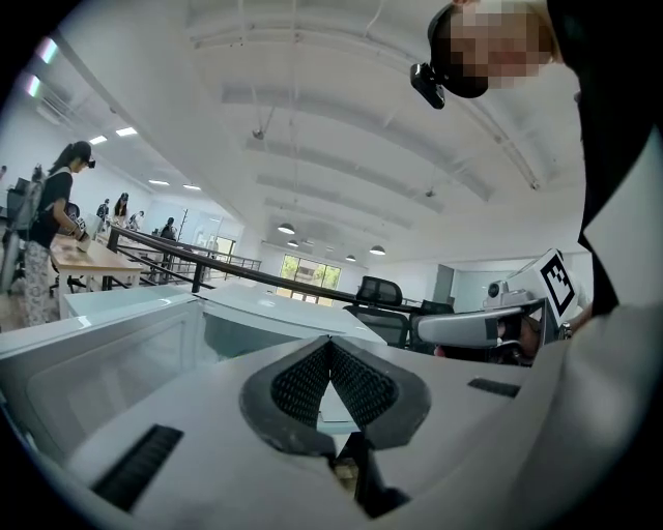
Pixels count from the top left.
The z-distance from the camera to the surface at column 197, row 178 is 85.3 inches.
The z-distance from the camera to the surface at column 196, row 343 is 10.4 inches.
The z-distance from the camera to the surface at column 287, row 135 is 102.7 inches.
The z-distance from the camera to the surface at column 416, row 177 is 116.4 inches.
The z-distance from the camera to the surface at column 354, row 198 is 171.8 inches.
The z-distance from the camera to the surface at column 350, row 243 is 228.8 inches.
